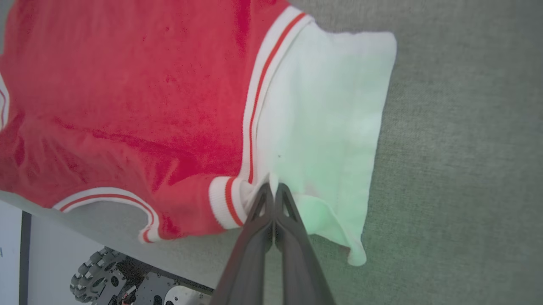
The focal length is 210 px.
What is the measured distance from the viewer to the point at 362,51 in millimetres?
114

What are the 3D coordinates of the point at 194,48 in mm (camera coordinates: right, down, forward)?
(-52, -72, 145)

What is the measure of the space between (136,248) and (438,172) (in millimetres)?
232

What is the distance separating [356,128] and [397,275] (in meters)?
0.091

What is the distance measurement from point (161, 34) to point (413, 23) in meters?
0.167

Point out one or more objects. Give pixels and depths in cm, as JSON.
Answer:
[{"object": "garment", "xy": [127, 85], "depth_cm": 16.0}]

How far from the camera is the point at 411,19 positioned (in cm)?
12.0

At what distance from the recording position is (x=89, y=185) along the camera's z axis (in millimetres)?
179

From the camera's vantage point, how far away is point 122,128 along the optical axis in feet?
0.532

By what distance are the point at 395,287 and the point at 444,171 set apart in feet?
0.242

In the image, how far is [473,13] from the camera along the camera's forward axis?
0.112 metres

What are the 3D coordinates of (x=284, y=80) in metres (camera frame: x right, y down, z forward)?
(0.008, -0.038, 0.113)

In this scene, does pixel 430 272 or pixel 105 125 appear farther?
pixel 105 125

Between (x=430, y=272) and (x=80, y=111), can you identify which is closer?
(x=430, y=272)

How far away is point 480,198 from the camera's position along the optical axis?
110mm

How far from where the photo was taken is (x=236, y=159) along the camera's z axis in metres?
0.133

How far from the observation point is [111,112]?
165 millimetres
